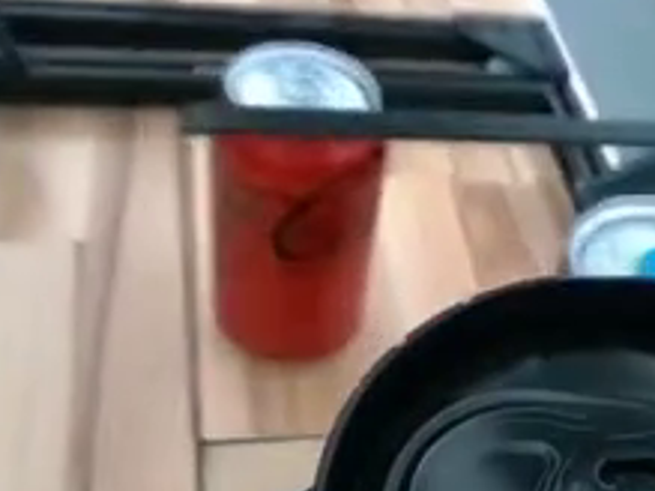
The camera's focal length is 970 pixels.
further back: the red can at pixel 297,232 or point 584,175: Point 584,175
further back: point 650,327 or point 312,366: Point 312,366
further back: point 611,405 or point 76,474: Point 76,474
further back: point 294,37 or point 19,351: Point 294,37
